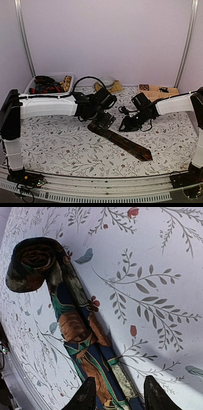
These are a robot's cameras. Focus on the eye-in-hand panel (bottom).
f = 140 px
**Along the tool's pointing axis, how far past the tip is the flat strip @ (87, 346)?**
3.8 centimetres in the pointing direction.

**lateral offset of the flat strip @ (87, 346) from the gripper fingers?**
Roughly 2.9 centimetres to the left for the flat strip @ (87, 346).

